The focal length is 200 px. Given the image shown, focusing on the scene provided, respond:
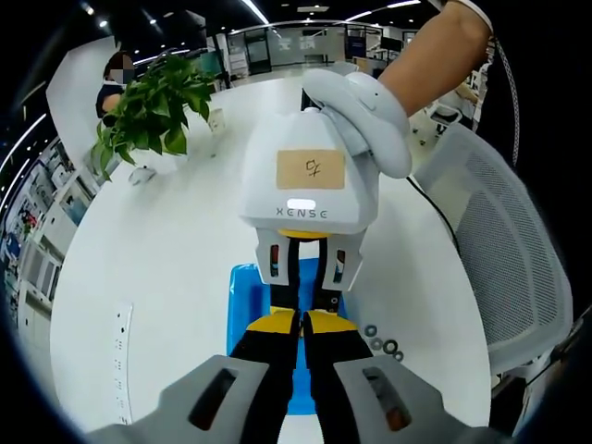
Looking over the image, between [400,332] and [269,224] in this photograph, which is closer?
[269,224]

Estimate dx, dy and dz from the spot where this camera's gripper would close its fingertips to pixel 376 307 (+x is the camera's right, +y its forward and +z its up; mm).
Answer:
(93, 105, -49)

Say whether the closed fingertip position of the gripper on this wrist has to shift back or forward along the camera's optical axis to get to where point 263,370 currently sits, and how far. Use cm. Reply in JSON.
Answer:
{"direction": "back", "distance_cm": 6.5}

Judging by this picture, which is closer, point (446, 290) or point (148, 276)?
point (446, 290)

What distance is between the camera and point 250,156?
8.0 centimetres

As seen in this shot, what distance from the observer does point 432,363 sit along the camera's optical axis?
0.514 ft

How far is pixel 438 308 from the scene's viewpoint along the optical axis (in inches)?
7.93

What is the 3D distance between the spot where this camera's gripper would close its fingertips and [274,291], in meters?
0.049

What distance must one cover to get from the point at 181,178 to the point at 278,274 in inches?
17.64

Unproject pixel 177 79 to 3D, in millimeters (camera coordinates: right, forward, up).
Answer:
(-298, 302, 347)

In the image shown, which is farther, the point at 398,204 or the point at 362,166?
the point at 398,204

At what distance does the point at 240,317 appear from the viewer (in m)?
0.194

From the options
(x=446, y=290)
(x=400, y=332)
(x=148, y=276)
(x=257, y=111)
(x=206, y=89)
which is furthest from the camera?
(x=257, y=111)

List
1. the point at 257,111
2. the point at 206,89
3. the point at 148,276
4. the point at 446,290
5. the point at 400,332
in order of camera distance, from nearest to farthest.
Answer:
the point at 400,332 → the point at 446,290 → the point at 148,276 → the point at 206,89 → the point at 257,111

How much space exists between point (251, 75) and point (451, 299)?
6.651 m

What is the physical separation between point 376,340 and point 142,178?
719 mm

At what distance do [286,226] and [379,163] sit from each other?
5.0cm

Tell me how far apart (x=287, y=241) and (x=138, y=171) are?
0.617 metres

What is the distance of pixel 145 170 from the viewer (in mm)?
456

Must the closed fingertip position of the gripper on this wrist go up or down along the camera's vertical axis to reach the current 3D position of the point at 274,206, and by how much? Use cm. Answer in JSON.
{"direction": "up", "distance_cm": 6.5}

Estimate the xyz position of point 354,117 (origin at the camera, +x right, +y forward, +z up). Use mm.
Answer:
(23, 72, 44)

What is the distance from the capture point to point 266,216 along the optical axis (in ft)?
0.254

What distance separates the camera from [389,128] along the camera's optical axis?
6.8cm

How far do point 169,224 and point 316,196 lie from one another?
388 millimetres

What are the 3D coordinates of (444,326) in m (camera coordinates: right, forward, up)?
(0.194, 0.183, -0.140)

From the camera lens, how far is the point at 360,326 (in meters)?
0.207

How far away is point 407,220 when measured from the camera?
0.300 metres
